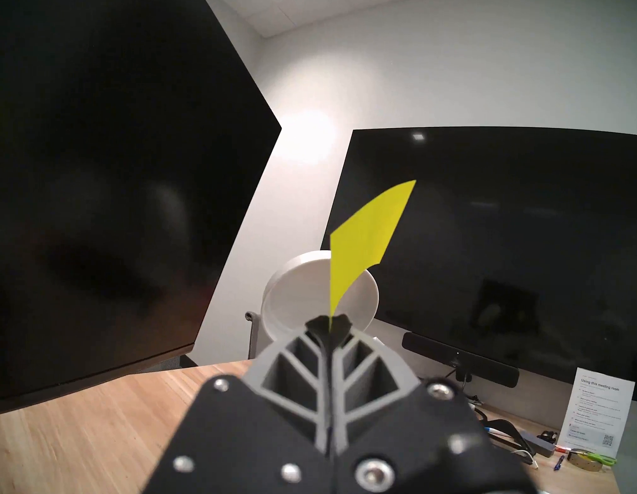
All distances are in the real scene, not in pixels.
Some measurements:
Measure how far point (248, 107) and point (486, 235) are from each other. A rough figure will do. 113 cm
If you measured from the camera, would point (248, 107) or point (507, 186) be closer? point (248, 107)
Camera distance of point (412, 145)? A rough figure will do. 146 cm
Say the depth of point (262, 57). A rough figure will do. 271 cm
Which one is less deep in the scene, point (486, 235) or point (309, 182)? point (486, 235)
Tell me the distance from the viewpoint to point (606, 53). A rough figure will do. 107 cm
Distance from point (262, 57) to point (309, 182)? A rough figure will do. 157 cm
